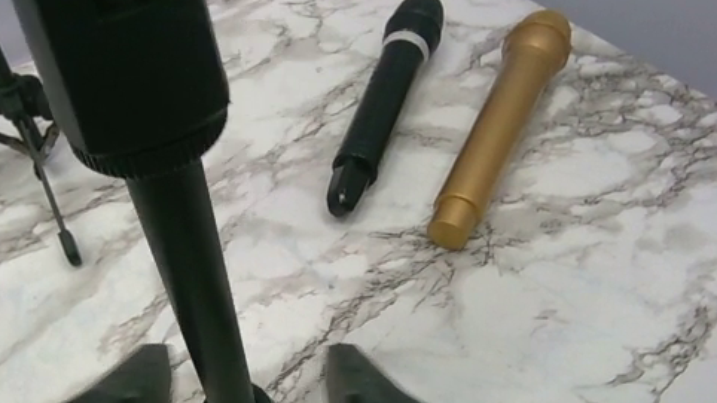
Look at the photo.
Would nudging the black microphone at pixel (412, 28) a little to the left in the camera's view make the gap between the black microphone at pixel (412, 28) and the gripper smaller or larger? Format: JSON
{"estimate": "smaller"}
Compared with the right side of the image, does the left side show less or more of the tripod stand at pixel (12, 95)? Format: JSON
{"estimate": "more"}
